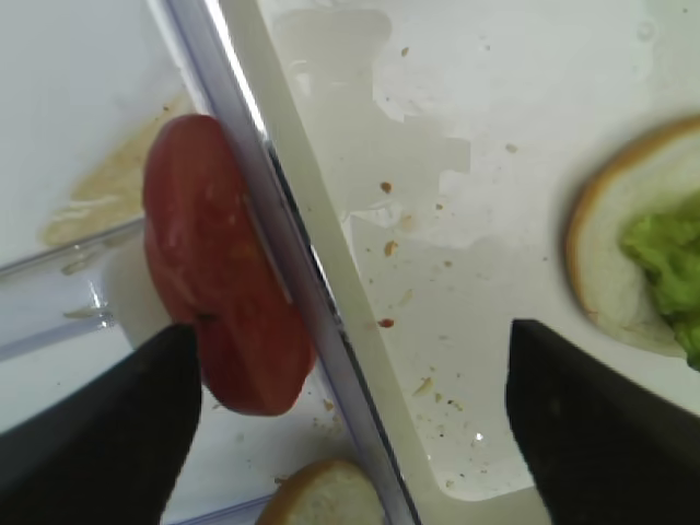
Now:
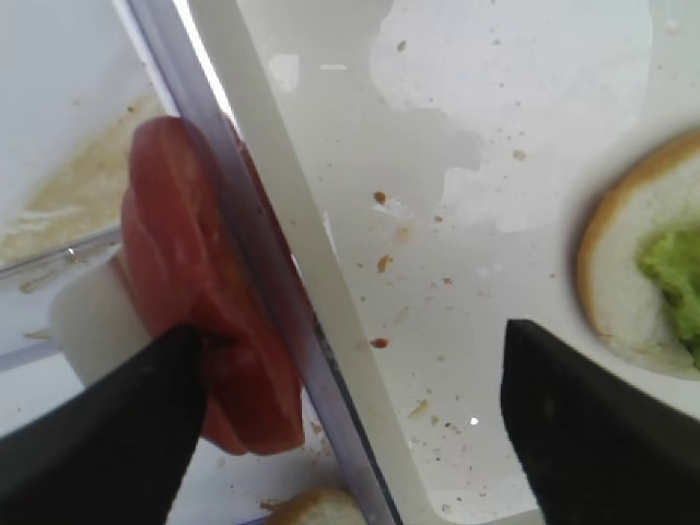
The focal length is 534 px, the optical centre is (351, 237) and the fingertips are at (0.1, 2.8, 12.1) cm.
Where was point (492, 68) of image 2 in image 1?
[485, 71]
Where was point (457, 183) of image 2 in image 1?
[455, 174]
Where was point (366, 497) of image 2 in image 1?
[377, 472]
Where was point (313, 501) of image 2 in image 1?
[325, 468]
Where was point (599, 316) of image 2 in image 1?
[587, 295]
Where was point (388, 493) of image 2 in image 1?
[396, 468]
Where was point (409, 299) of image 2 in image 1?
[413, 281]
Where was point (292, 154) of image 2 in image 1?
[309, 149]
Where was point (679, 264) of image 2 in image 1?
[657, 244]
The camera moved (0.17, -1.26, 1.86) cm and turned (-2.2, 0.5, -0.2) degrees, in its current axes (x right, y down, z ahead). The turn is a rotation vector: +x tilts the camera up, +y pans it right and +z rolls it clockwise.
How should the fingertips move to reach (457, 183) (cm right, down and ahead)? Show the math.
Same point in image 1: (455, 174)
Lens distortion: small
Without the rotation = (455, 174) rotated by (2.2, -0.5, 0.2) degrees = (451, 154)
Shift in y = 154 - 183 = -29 px
Pixels from centre = 154 - 237 = -83 px
Depth = (focal length * move down - pixels from centre * move ahead) / shift = (534 * (-1.26) - (-83) * 1.86) / (-29) = (-672.84 - (-154.38)) / (-29) = -518.46 / (-29) = 17.9 cm
Right of the camera = (x - centre x) * depth / focal length = (457 - 351) * 17.9 / 534 = 3.6 cm
Down from the camera = (y - centre y) * depth / focal length = (183 - 237) * 17.9 / 534 = -1.8 cm
From the fingertips = (right, down, depth) - fingertips = (3.6, -1.8, 17.9) - (0.1, 2.8, 12.1) = (3.5, -4.6, 5.8) cm
Between the fingers? no
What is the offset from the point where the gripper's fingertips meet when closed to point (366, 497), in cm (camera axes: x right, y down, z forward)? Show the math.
Same point in image 1: (377, 472)
Lens distortion: small
Without the rotation = (377, 472) rotated by (2.2, -0.5, 0.2) degrees = (371, 448)
Shift in y = 448 - 497 = -49 px
Pixels from centre = 448 - 237 = 211 px
Depth = (focal length * move down - pixels from centre * move ahead) / shift = (534 * (-1.26) - 211 * 1.86) / (-49) = (-672.84 - 392.46) / (-49) = -1065.3 / (-49) = 21.7 cm
Right of the camera = (x - centre x) * depth / focal length = (366 - 351) * 21.7 / 534 = 0.6 cm
Down from the camera = (y - centre y) * depth / focal length = (497 - 237) * 21.7 / 534 = 10.6 cm
From the fingertips = (right, down, depth) - fingertips = (0.6, 10.6, 21.7) - (0.1, 2.8, 12.1) = (0.5, 7.8, 9.6) cm
Between the fingers? no
